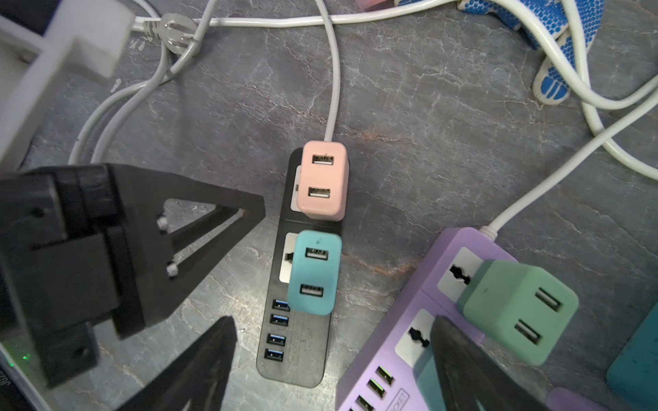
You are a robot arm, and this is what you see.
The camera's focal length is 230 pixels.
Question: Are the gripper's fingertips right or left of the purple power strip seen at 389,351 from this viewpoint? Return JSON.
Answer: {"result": "left"}

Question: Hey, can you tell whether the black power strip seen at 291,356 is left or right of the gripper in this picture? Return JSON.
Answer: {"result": "left"}

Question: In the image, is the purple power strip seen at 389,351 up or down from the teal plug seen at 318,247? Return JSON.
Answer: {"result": "down"}

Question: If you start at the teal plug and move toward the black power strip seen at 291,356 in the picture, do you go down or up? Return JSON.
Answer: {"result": "down"}

